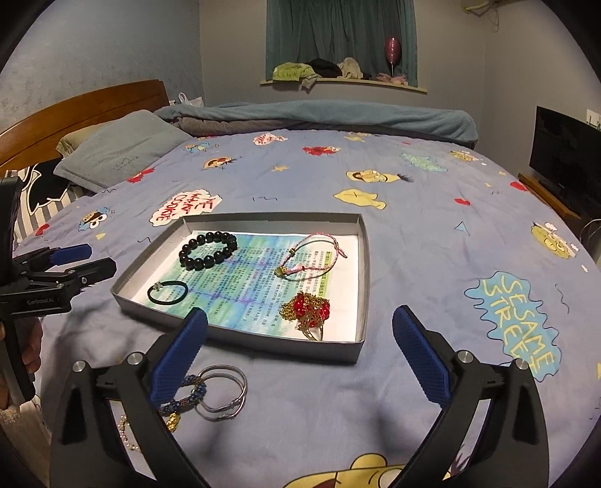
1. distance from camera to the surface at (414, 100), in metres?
1.698 metres
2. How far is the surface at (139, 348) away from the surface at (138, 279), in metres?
0.114 metres
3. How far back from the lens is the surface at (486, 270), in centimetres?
23.5 centimetres
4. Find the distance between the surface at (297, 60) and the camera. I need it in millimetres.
1991 millimetres
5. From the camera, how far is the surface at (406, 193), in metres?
0.435 metres
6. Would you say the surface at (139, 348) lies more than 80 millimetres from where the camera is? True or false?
true
